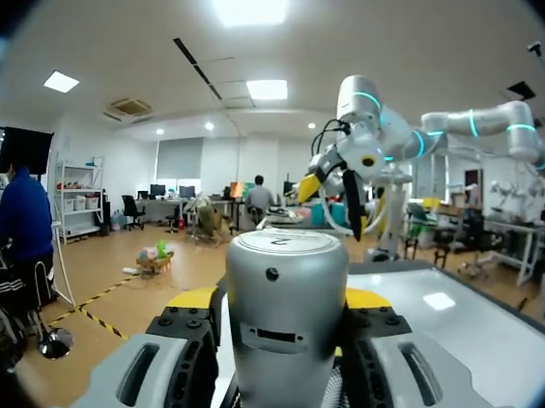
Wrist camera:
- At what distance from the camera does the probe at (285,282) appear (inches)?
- 2.5 in.
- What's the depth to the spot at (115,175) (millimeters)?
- 3868 mm.
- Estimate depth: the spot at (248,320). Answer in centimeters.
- 6.8 cm.
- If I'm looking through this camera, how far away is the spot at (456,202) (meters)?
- 2.807 m.
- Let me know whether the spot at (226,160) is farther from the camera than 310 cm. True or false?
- True.
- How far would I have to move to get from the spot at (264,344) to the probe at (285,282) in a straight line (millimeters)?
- 30 mm.
